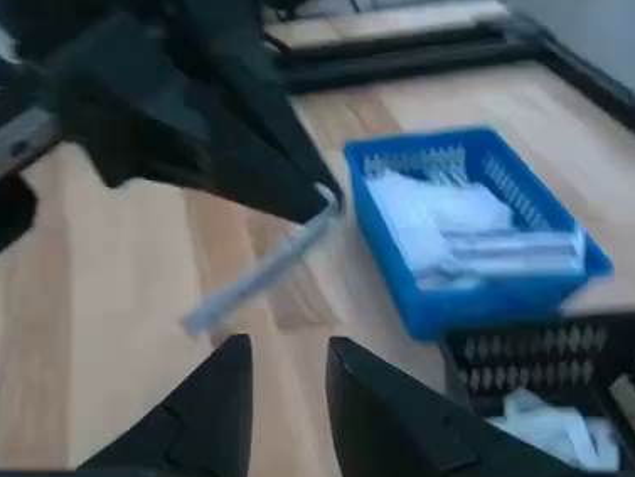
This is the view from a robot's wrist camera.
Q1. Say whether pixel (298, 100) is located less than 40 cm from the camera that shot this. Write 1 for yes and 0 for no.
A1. 0

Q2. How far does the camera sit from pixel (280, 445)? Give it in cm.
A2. 28.3 cm

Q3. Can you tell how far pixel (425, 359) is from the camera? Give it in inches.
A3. 13.0 in

